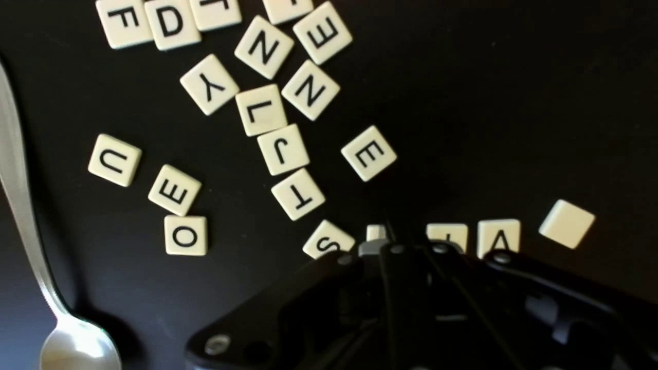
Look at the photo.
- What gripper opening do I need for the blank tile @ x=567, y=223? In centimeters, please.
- approx. 2.1 cm
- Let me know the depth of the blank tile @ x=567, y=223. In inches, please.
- approx. 7.1 in
